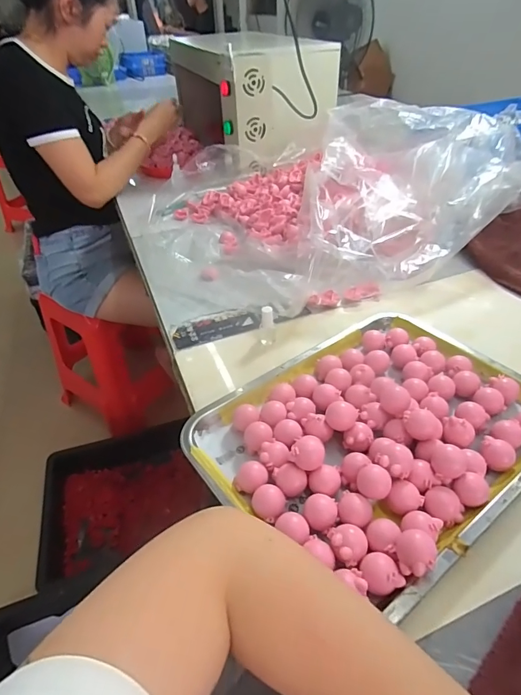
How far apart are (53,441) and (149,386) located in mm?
459

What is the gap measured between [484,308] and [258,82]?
0.650 meters

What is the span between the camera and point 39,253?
1105mm

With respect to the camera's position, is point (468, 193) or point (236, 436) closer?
point (236, 436)

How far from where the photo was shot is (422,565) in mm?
311

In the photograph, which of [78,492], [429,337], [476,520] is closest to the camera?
[476,520]

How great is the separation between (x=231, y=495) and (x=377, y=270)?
14.18 inches

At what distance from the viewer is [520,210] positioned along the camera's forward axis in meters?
0.735

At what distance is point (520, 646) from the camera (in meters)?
0.295

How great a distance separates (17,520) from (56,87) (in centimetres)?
126.3

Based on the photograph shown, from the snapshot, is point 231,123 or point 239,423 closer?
point 239,423

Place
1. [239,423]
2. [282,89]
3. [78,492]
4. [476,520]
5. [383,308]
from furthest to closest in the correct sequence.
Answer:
1. [78,492]
2. [282,89]
3. [383,308]
4. [239,423]
5. [476,520]

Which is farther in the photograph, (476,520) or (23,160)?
(23,160)

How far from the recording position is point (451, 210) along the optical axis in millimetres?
642

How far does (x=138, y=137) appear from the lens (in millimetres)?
1005

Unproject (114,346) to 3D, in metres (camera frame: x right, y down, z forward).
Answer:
(-0.449, -0.002, 1.298)

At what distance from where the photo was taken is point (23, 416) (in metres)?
1.528

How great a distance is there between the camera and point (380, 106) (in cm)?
79.8

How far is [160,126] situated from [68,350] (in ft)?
2.757

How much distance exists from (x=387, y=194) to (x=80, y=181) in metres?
0.681

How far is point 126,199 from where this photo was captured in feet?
3.366

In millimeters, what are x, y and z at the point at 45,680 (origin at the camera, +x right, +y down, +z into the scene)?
(-88, 135, 171)

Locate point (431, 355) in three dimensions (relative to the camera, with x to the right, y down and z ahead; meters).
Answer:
(0.207, 0.009, 0.507)
